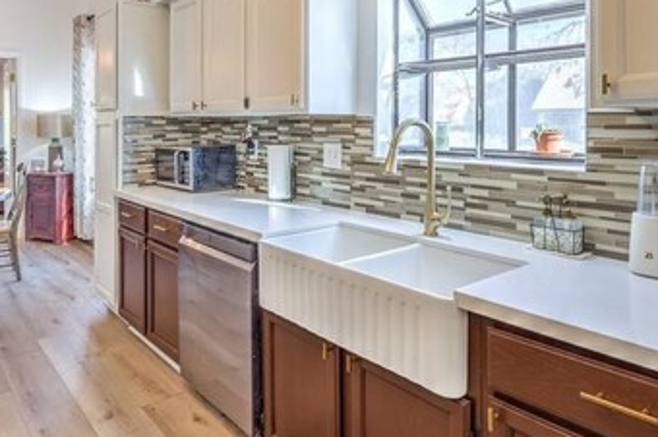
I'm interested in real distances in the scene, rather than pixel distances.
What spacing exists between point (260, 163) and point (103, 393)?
151 centimetres

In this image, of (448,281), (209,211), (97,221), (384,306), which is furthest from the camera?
(97,221)

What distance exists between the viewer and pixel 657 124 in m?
1.66

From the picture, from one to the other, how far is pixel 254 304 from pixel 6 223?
3145 mm

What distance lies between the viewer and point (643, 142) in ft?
5.55

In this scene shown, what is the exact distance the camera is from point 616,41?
56.0 inches

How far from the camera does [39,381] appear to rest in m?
2.60

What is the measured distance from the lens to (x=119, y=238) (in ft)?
10.5

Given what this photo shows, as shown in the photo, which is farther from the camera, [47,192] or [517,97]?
[47,192]

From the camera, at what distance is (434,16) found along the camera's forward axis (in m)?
2.38

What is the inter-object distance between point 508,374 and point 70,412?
6.48ft

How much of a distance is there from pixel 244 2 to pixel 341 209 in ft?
3.90

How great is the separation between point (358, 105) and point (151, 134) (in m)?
1.71

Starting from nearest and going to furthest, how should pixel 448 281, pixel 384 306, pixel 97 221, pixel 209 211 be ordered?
pixel 384 306 < pixel 448 281 < pixel 209 211 < pixel 97 221

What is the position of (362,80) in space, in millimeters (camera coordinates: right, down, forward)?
(149, -684, 2490)

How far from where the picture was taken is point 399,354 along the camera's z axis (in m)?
1.57

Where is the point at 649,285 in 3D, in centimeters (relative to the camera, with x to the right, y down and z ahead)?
(83, 16, 154)

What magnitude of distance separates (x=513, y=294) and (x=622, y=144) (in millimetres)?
704

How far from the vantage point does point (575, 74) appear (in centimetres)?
199

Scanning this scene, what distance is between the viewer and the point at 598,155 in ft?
5.86

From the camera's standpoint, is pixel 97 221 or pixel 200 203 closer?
pixel 200 203

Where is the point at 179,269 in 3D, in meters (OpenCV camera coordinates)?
(-0.77, 0.25, 2.57)
